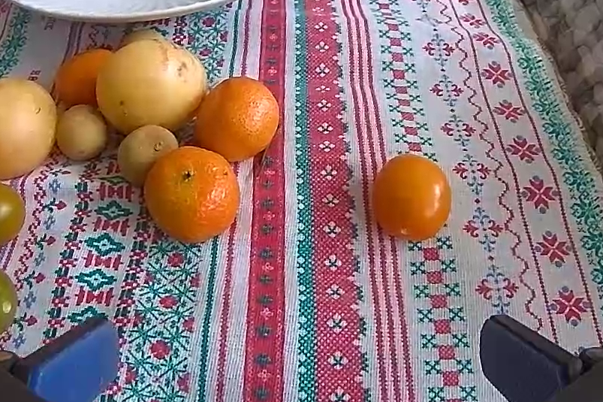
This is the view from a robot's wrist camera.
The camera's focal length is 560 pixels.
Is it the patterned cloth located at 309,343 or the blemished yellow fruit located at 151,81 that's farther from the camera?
the blemished yellow fruit
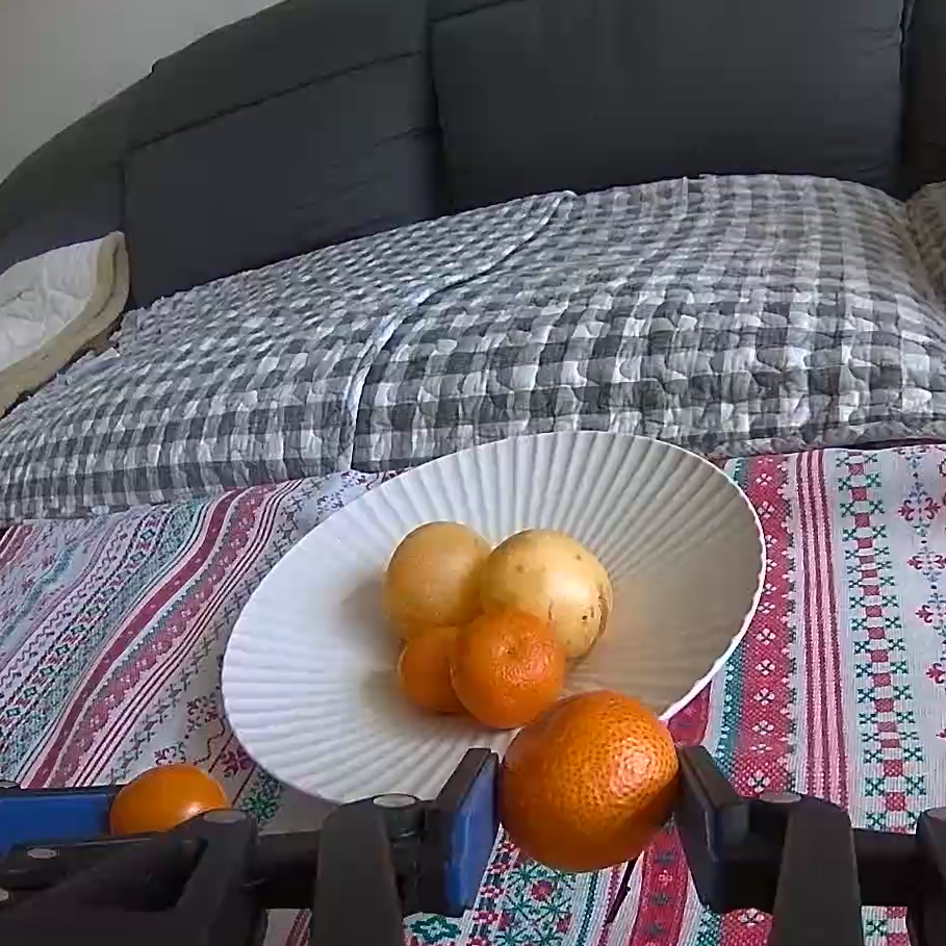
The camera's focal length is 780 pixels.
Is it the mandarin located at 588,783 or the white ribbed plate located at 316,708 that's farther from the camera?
the white ribbed plate
